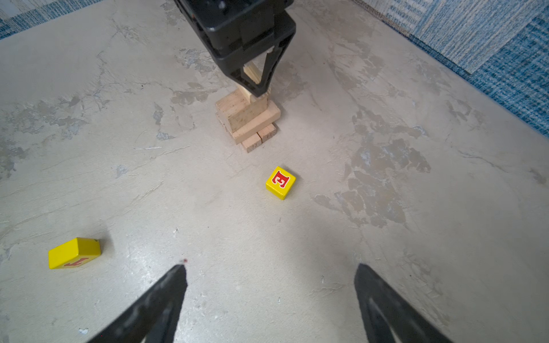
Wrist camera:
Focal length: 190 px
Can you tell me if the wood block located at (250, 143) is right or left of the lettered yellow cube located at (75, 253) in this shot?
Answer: right
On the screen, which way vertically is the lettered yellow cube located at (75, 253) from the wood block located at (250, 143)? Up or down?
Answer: down
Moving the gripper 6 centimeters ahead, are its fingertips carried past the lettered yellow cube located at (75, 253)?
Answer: nope
